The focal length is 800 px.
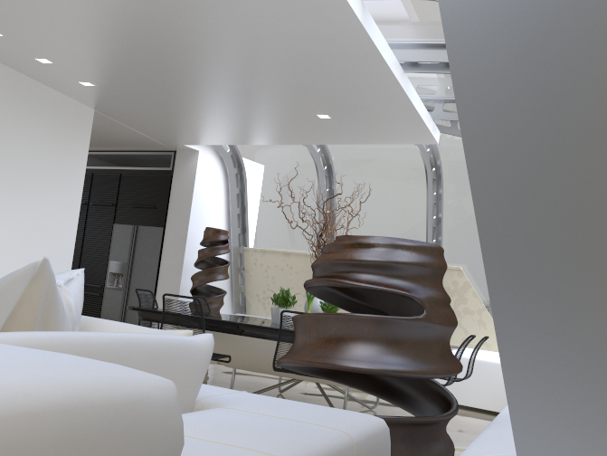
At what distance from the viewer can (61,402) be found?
740 millimetres

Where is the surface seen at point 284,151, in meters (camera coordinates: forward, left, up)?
(11.19, 0.27, 1.05)

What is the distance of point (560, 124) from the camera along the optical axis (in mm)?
426

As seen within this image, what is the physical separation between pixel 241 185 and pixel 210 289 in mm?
1870

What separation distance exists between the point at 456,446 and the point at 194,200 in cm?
574

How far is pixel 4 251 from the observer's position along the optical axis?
799 centimetres

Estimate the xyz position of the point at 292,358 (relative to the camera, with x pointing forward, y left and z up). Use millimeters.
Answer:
(2752, 38, -451)

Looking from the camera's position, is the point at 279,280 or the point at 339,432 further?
the point at 279,280

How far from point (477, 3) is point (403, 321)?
7.45ft

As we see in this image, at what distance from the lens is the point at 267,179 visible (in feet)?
38.1

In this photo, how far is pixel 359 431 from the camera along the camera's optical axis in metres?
1.95

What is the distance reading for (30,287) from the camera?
1.43m

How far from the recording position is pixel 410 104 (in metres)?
7.40

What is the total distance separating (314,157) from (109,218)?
3.34 meters

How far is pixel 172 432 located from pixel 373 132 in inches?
311

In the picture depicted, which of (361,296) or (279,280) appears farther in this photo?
(279,280)

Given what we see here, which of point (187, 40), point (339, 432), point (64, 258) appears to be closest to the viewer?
point (339, 432)

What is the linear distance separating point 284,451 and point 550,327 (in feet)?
3.76

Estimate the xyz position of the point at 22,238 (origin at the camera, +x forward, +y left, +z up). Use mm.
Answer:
(8241, 2939, -106)

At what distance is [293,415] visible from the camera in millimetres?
1973

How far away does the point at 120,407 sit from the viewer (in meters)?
0.83

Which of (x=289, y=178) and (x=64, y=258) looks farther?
(x=289, y=178)

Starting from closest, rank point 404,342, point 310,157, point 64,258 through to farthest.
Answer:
point 404,342 → point 64,258 → point 310,157
